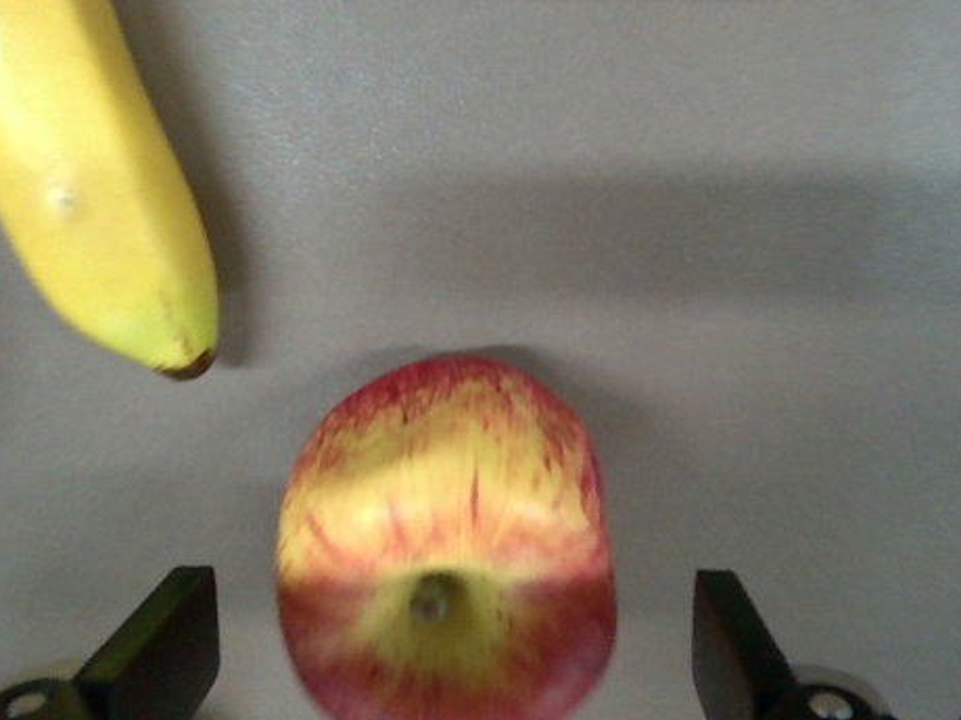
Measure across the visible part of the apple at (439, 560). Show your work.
Actual size ≈ 5.8 cm
Edges: (279, 581), (606, 540)
Size in the image = sqrt((606 - 279)^2 + (581 - 540)^2) = 330 px
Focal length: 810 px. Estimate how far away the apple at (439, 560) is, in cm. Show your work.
Distance = focal length * actual size / size in the image = 810 * 5.8 / 330 = 14.2 cm
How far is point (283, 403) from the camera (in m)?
0.200
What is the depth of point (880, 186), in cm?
18.8
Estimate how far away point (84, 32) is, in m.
0.158
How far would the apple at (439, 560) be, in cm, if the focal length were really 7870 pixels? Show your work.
Distance = focal length * actual size / size in the image = 7870 * 5.8 / 330 = 138.3 cm
